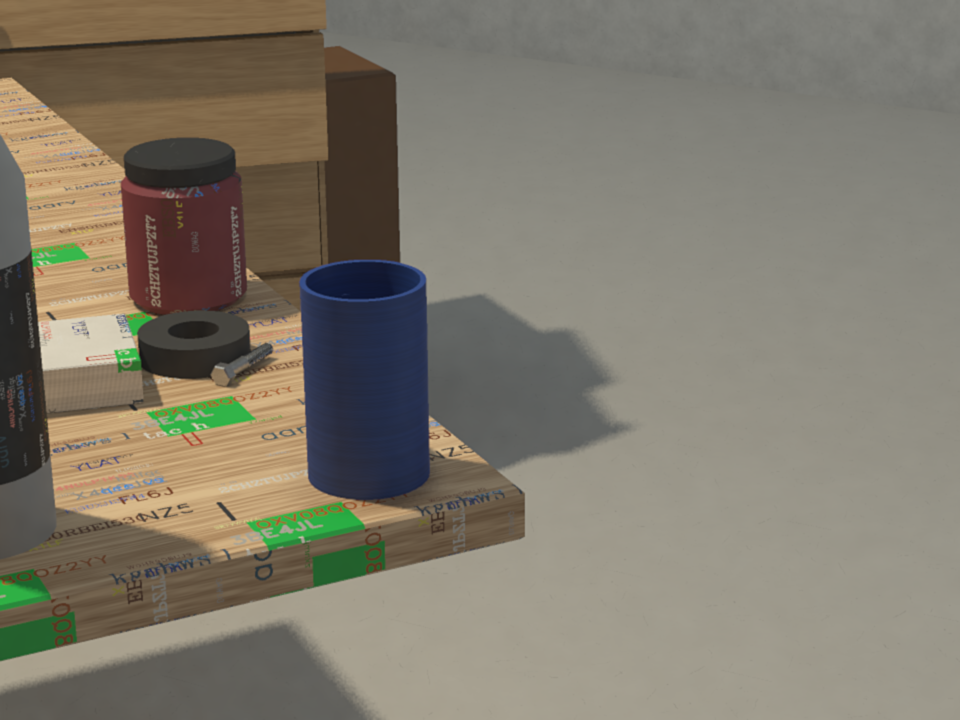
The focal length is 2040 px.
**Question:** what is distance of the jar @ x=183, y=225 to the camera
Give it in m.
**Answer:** The jar @ x=183, y=225 is at a depth of 1.32 metres.

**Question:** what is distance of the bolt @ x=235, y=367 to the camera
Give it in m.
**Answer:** The bolt @ x=235, y=367 is at a depth of 1.24 metres.

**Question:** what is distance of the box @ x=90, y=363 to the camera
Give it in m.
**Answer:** The box @ x=90, y=363 is at a depth of 1.19 metres.

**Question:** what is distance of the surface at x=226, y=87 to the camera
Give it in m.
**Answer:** The surface at x=226, y=87 is at a depth of 2.35 metres.

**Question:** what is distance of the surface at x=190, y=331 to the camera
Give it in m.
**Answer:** The surface at x=190, y=331 is at a depth of 1.29 metres.

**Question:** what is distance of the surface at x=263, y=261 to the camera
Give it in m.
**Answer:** The surface at x=263, y=261 is at a depth of 2.52 metres.

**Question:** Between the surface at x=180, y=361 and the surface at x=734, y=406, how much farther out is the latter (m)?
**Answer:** From the camera, the surface at x=734, y=406 is more distant than the surface at x=180, y=361 by 1.73 metres.

